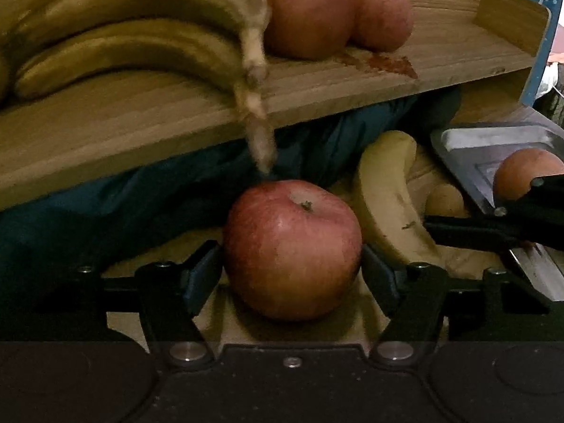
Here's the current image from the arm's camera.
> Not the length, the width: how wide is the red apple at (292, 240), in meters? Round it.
~0.06 m
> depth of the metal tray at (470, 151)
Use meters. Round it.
~0.29 m
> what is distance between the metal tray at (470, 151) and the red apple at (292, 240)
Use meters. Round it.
~0.23 m
